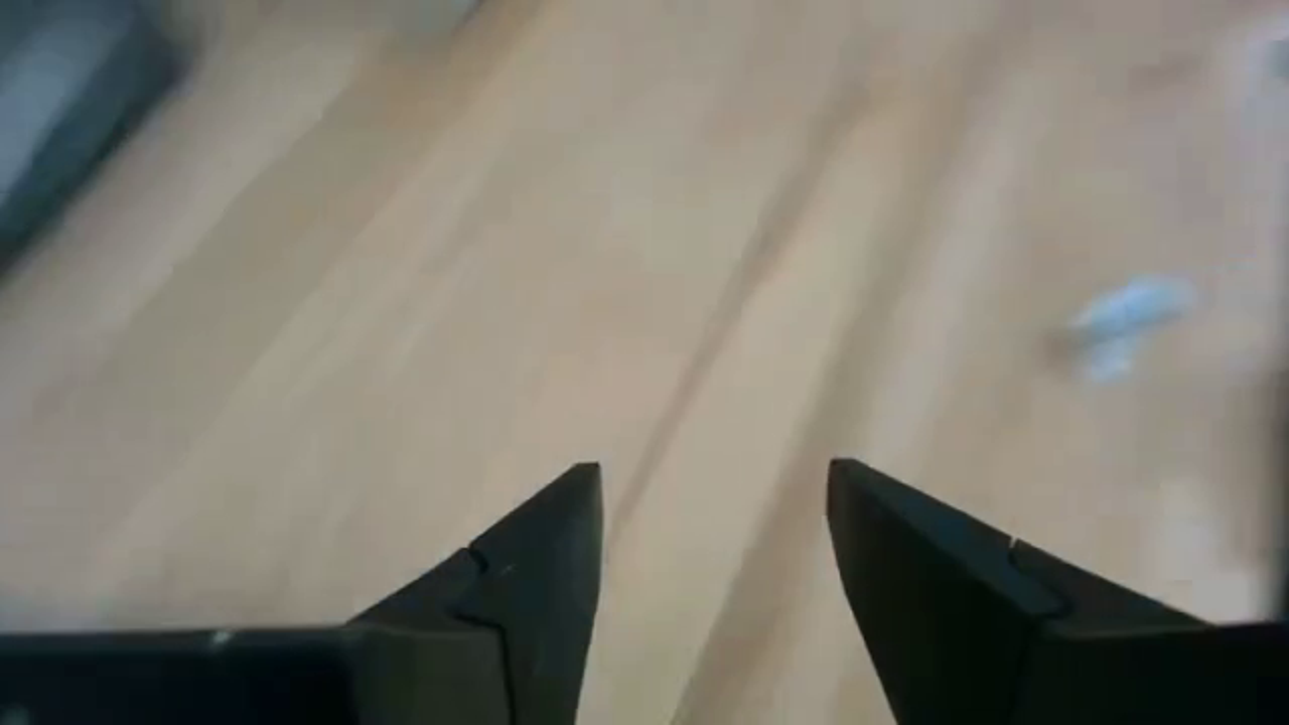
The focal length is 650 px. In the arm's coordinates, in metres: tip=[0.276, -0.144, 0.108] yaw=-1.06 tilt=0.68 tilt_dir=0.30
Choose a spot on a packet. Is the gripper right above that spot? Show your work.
Packet: at (1118, 319)
Where the gripper would land: (623, 534)
Error right in the picture ≈ 0.208 m
Error up in the picture ≈ 0.089 m
Picture right, in the arm's axes = (cos(yaw), sin(yaw)) = (cos(-1.06), sin(-1.06)) = (0.489, -0.872)
Picture up, in the arm's axes = (-sin(yaw), cos(yaw)) = (0.872, 0.489)
Move = error right * picture right + error up * picture up = 0.208 * (0.489, -0.872) + 0.089 * (0.872, 0.489) = (0.179, -0.138) m
New position = tip + move = (0.276, -0.144) + (0.179, -0.138) = (0.455, -0.282) m
Length of the move = sqrt(0.179^2 + (-0.138)^2) = 0.226 m
Lined up (within 0.02 m)? 0.226 >= 0.02, so no
